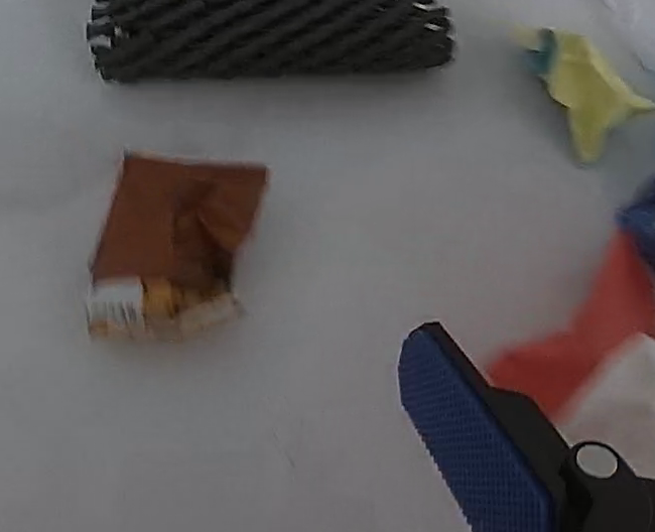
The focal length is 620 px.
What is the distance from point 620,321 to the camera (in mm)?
203

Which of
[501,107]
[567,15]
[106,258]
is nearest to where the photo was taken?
[106,258]

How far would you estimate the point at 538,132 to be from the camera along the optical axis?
261 mm

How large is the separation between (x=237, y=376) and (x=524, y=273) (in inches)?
4.57

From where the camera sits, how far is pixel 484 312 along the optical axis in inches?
8.88

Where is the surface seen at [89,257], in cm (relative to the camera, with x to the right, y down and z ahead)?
(-8.1, -0.2, 20.2)

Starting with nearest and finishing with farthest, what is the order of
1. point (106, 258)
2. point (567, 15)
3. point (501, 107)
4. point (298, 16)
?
point (106, 258)
point (298, 16)
point (501, 107)
point (567, 15)

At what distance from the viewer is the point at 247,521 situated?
0.185 meters

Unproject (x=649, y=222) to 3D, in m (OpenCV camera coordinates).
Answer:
(0.128, -0.011, 0.219)

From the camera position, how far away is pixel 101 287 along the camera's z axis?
0.590ft

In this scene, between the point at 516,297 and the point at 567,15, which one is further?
the point at 567,15

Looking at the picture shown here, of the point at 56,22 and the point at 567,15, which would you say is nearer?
the point at 56,22

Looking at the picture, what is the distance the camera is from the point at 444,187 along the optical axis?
9.46 inches

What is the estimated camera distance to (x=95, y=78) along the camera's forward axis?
0.740ft

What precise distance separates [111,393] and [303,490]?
0.229ft

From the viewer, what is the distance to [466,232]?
23.5 cm

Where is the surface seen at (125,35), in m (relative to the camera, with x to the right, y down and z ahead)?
(-0.072, -0.084, 0.207)

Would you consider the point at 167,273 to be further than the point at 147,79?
No

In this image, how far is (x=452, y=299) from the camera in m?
0.224

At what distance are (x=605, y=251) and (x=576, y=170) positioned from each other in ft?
0.123

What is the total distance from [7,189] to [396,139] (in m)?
0.151

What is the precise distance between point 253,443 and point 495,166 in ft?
0.471
